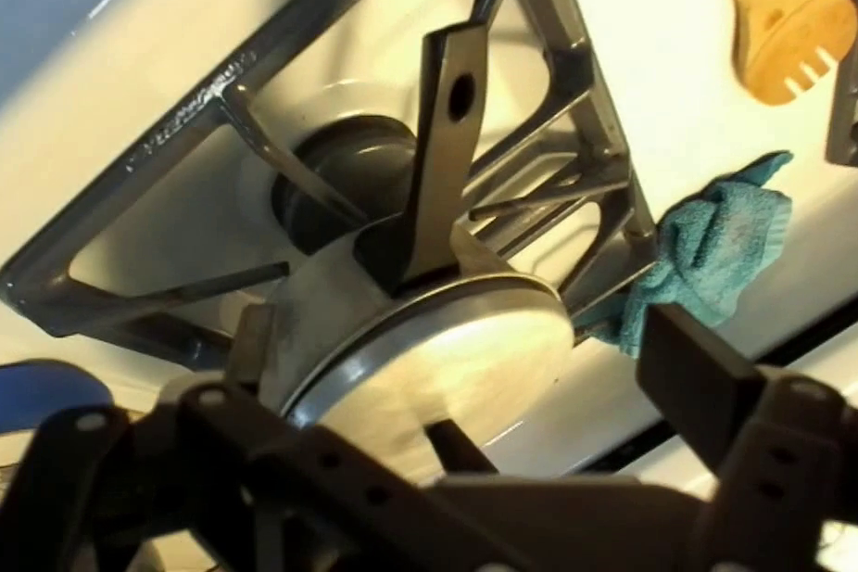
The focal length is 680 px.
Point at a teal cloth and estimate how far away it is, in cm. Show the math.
Location: (724, 242)
Endpoints: (626, 353), (788, 153)
Size in pixels = √((788 - 626)² + (353 - 153)²) = 257 px
True size ≈ 18.7 cm
Distance from the camera = focal length × true size / size in pixels = 680 × 18.7 / 257 = 49.5 cm
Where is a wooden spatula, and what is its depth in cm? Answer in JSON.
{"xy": [793, 35], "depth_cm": 37.8}
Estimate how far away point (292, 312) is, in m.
0.272
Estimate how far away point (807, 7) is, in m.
0.369
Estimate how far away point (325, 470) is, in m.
0.089
